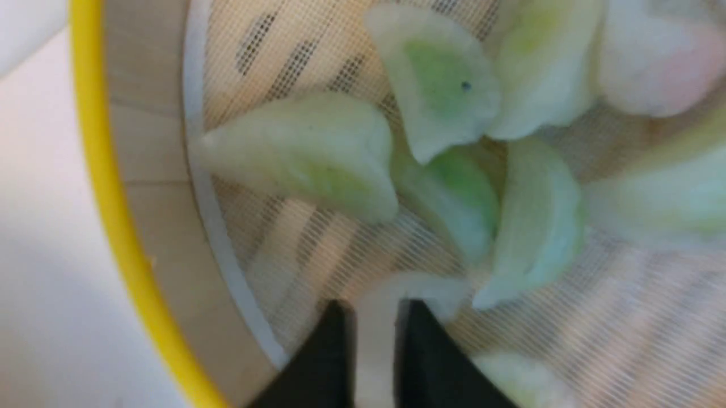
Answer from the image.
In camera coordinates, the point at (641,321) has a depth of 13.8 cm.
Seen from the camera, the point at (32,276) lies at a depth of 18.7 cm.
From the camera's viewpoint, the closer of the point at (7,72) and the point at (523,74) is the point at (523,74).
The distance from the camera to the point at (148,168) is 12.1 cm.
